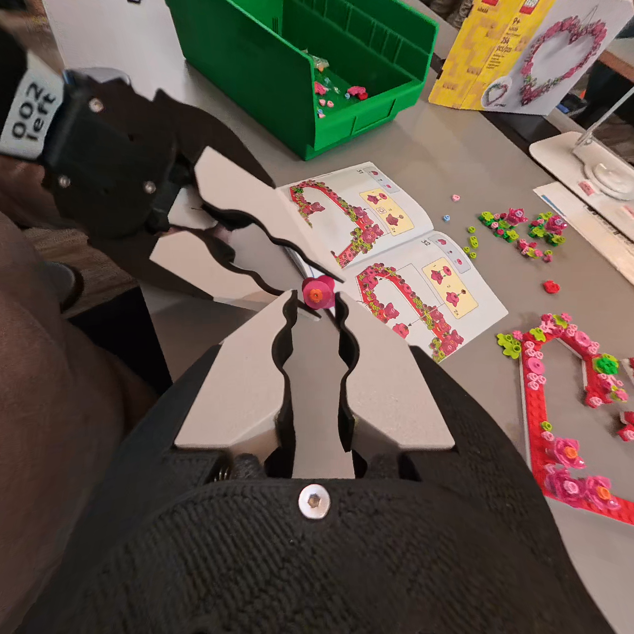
Measured from the camera, the point at (99, 259) sits behind the point at (466, 470) by 40 in.
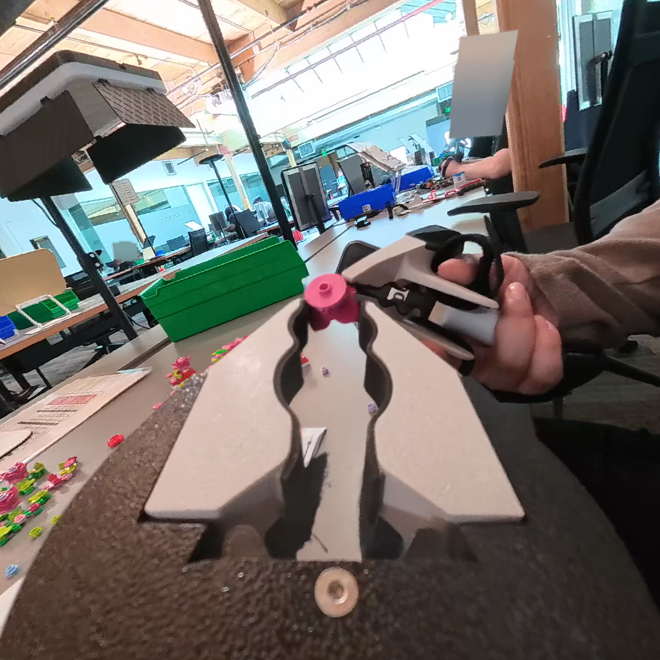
Measured from the camera, the point at (188, 3) sits behind the point at (247, 359) by 177 in.
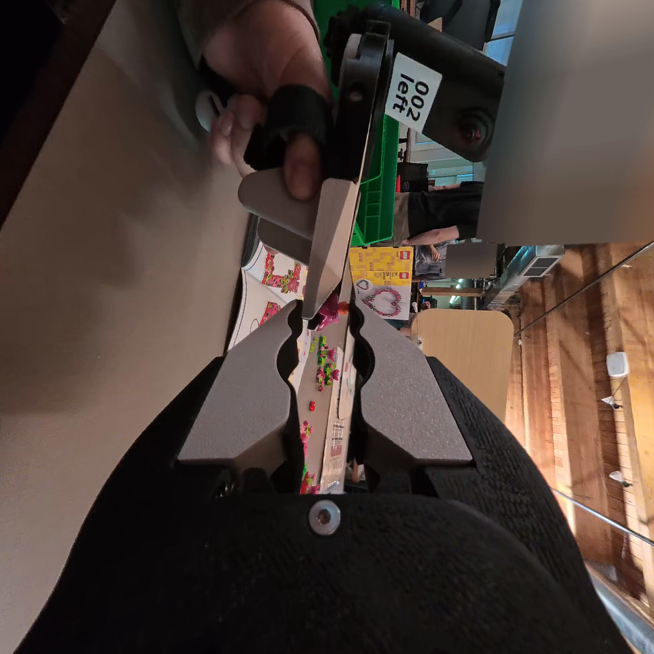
Measured from the camera, the point at (181, 190) sits behind the point at (294, 94) by 2 in.
